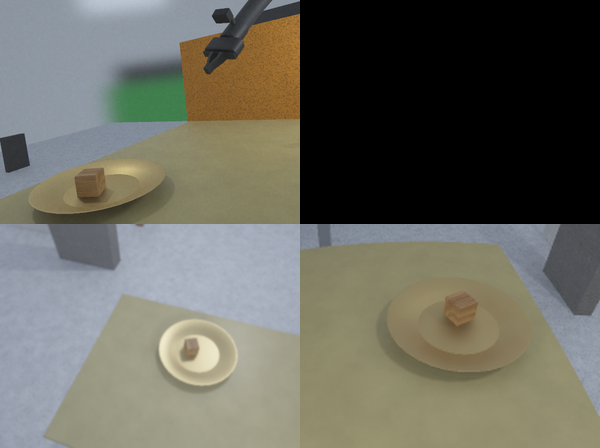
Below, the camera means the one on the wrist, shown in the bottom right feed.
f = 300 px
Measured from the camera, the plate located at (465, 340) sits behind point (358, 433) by 5.3 inches.
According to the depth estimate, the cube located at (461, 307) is 19.3 inches from the camera.
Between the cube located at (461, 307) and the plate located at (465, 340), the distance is 2.1 inches.
